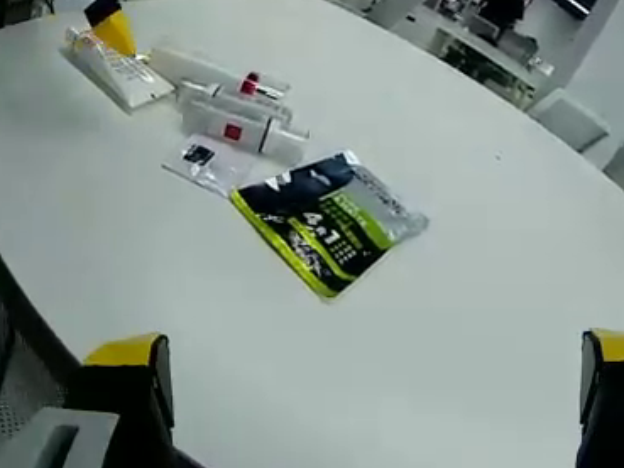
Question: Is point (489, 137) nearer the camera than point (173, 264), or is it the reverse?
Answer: point (173, 264)

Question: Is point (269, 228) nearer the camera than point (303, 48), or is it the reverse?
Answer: point (269, 228)

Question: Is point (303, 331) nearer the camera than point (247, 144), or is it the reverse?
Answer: point (303, 331)

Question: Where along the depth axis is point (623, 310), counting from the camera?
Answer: around 14.3 in

